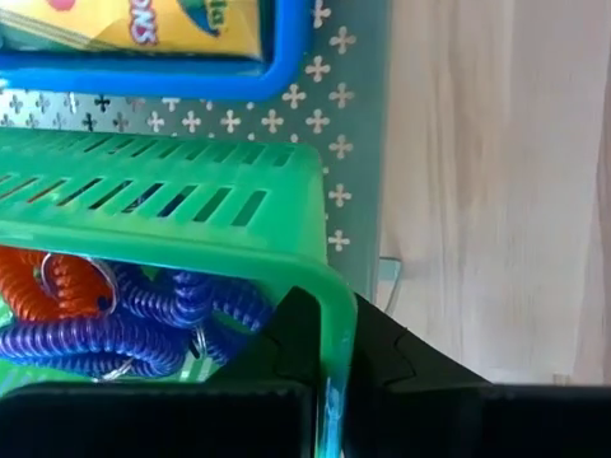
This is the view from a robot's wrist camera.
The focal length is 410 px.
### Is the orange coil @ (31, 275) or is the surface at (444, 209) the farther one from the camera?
surface at (444, 209)

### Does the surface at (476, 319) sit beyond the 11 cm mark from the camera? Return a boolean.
true

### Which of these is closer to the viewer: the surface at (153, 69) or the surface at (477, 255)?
surface at (153, 69)

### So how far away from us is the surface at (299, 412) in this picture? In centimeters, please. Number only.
3.5

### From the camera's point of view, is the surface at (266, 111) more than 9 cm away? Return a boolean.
true

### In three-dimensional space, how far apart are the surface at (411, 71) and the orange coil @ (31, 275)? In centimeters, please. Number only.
21.9

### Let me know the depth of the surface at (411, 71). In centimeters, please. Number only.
24.5

